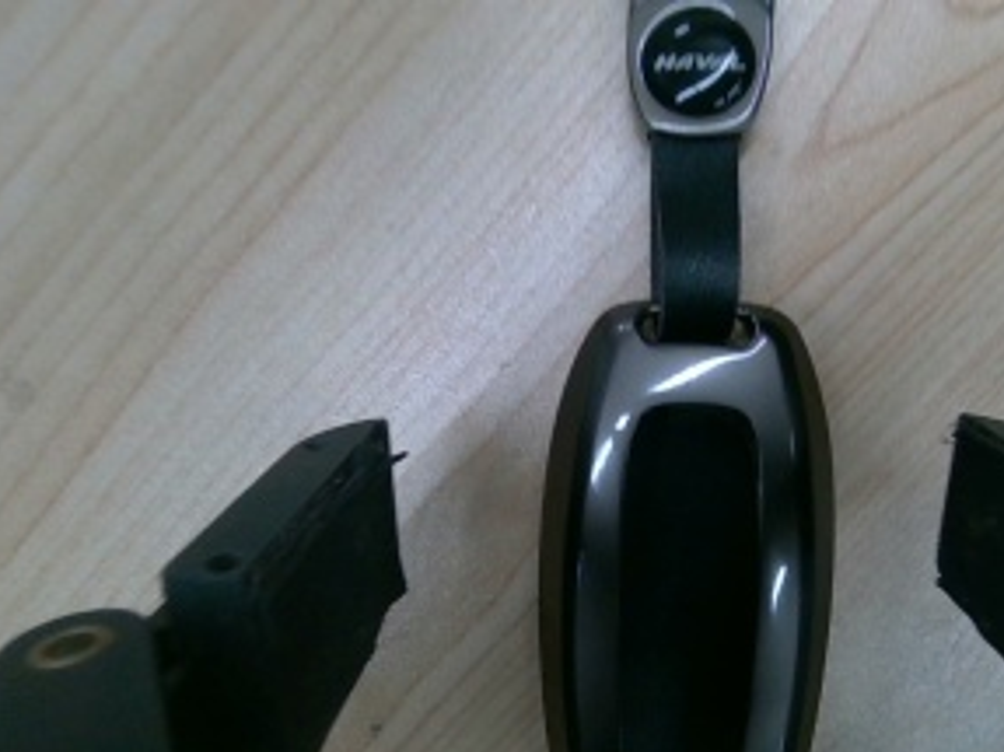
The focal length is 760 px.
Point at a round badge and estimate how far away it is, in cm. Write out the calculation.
Position in the image: (697, 47)
Opposite edges: (641, 61), (753, 61)
Size in pixels = 753 - 641 = 112 px
Actual size ≈ 1.6 cm
Distance from the camera = focal length · actual size / size in pixels = 760 · 1.6 / 112 = 10.9 cm
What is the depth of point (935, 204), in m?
0.116
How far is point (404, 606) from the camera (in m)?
0.126
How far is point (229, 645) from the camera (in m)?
0.064
